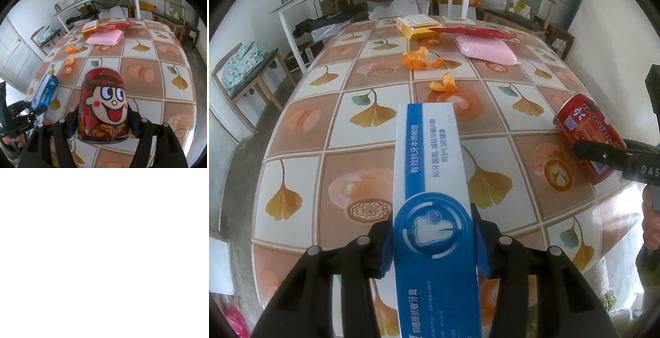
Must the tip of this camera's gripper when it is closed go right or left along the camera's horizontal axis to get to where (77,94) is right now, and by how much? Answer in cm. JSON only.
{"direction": "left", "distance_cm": 5.7}

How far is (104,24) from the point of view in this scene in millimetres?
337

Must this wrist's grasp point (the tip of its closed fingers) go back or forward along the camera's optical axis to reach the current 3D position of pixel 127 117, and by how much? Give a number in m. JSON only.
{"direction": "back", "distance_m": 0.046}

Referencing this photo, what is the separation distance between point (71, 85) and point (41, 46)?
55.06 inches

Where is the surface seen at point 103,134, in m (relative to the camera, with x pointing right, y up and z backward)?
(0.000, -0.045, -0.065)

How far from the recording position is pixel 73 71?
0.696 feet

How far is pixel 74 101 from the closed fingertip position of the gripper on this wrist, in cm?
7.4

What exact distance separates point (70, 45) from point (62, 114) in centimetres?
30.0

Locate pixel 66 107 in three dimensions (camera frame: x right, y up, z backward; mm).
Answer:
(-84, -50, -164)

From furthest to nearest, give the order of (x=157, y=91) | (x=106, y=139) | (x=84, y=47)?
(x=84, y=47)
(x=157, y=91)
(x=106, y=139)

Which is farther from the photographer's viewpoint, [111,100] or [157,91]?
[157,91]

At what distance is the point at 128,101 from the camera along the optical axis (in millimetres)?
134

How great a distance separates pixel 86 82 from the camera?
3.93 inches

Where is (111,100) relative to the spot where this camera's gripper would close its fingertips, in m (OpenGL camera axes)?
(0.008, 0.021, 0.049)

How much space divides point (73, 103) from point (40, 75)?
24.7cm

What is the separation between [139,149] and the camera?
0.040 m

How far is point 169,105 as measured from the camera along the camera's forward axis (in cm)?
10.6

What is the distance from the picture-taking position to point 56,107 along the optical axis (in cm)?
17.2

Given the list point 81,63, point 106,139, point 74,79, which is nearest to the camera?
point 106,139

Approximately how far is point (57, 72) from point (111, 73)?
0.215m

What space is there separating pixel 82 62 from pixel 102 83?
15.5 cm

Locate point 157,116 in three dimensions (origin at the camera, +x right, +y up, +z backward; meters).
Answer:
(0.094, -0.054, -0.106)

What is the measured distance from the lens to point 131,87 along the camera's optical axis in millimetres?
146

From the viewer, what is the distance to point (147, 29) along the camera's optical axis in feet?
0.756

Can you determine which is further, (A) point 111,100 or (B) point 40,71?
(B) point 40,71

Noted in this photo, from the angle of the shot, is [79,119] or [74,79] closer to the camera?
[79,119]

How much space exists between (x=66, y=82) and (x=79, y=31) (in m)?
0.352
